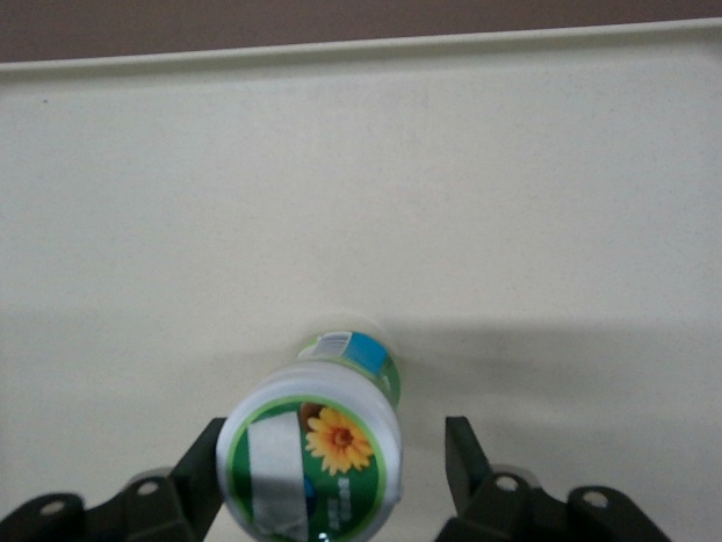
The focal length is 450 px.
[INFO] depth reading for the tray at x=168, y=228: 21.7 centimeters.
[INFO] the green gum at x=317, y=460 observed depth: 12.1 centimeters.
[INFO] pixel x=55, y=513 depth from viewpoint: 9.4 centimeters.
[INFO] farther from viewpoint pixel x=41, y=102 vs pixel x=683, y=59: Pixel x=41, y=102.
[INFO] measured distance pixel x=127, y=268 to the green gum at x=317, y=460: 15.2 centimeters.
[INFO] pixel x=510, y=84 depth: 19.7 centimeters.
